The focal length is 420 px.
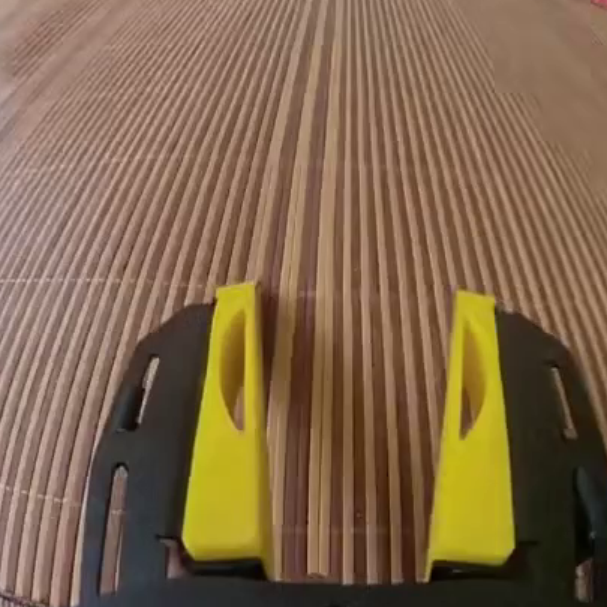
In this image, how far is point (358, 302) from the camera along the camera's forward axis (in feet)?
0.713

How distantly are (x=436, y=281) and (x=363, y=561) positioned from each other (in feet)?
0.482

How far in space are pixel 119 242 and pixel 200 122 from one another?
0.395 feet

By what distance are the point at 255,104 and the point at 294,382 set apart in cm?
22.9

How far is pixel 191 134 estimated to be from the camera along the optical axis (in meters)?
0.293

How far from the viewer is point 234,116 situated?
0.993ft

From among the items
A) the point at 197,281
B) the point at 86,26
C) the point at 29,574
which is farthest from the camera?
the point at 86,26

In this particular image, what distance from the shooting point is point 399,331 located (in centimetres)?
20.8

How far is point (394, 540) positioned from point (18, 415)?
18.6cm

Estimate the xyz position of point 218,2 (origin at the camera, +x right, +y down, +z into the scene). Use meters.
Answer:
(-0.116, -0.369, 0.443)

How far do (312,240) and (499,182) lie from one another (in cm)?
14.4

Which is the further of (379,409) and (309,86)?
(309,86)

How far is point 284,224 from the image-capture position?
24.6cm

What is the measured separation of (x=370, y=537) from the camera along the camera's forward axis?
0.156 meters

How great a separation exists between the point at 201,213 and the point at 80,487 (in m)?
0.163

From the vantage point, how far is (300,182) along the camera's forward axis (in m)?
0.265

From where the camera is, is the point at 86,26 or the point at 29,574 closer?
the point at 29,574

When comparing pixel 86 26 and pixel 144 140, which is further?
pixel 86 26

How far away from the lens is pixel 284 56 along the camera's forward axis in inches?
14.02

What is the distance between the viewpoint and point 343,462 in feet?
0.570

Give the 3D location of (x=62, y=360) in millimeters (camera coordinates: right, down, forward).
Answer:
(-125, 29, 200)

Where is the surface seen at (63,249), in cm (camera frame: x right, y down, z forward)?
(-14.8, -3.2, 23.8)

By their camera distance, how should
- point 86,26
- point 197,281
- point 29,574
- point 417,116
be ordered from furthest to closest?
point 86,26 → point 417,116 → point 197,281 → point 29,574
